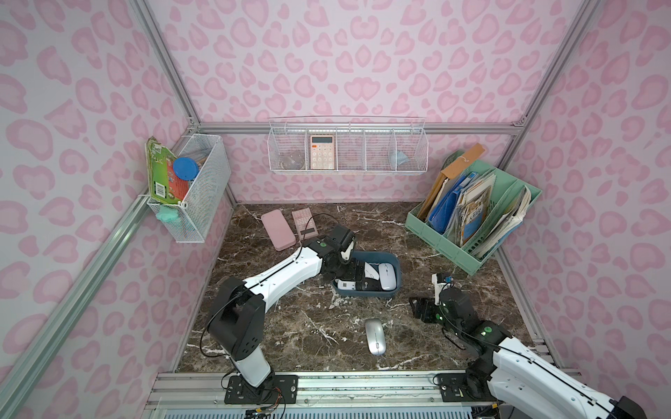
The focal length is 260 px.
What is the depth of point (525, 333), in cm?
84.8
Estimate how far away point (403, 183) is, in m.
1.197
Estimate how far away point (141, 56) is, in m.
0.724
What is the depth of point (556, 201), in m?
0.860
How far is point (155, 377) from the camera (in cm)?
77.1
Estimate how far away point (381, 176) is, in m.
1.178
